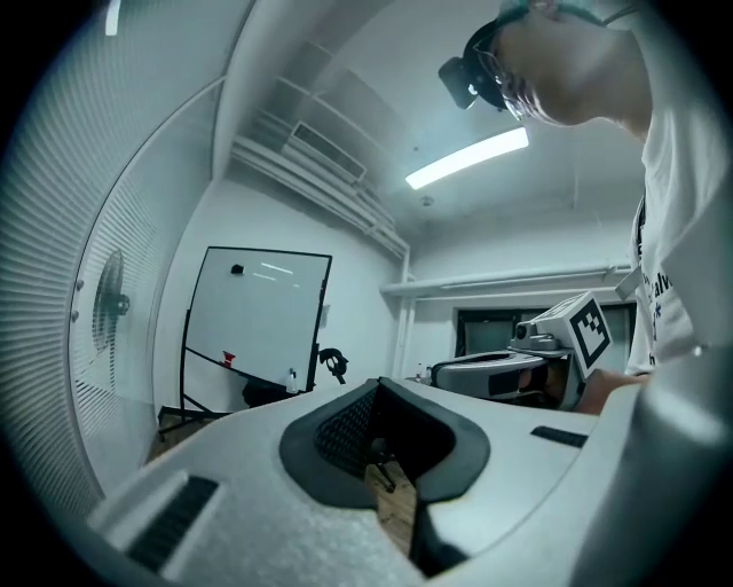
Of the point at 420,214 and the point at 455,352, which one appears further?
the point at 420,214

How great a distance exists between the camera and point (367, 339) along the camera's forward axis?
2745 millimetres

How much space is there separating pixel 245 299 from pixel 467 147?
2117mm

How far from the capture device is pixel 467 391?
12.7cm

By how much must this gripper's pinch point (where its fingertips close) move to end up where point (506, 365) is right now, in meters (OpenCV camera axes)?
(0.108, 0.008, 0.011)

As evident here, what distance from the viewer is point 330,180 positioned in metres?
1.738

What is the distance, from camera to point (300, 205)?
207.3 centimetres

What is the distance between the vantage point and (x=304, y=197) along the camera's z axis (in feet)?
6.894

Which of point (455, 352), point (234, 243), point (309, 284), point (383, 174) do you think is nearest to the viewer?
point (309, 284)

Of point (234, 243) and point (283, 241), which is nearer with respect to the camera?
point (234, 243)

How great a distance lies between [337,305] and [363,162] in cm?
198.4

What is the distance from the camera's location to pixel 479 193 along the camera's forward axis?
205.4 centimetres

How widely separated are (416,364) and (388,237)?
2.117 metres

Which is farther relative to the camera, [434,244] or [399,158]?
[434,244]

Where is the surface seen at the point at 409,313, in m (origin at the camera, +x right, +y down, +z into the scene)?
(0.635, 0.334, 2.942)

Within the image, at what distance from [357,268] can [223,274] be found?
1881 mm

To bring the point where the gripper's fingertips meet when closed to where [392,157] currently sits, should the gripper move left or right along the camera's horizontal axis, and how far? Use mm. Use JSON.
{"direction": "right", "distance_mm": 202}

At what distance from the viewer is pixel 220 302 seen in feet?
3.410

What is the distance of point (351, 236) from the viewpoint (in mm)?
2649

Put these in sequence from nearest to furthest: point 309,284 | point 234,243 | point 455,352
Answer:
point 309,284
point 234,243
point 455,352

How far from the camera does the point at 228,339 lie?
0.985m

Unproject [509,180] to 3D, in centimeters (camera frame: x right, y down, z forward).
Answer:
(180.2, -150.7, 168.7)

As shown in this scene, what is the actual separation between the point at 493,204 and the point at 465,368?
9.982 ft

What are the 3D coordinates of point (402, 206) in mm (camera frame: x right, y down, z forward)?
(495, -1454, 2676)

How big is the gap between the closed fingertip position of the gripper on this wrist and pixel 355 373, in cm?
268.2

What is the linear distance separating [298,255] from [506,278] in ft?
6.683

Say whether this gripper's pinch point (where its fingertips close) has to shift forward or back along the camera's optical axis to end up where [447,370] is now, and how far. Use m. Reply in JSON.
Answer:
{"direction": "forward", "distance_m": 0.032}
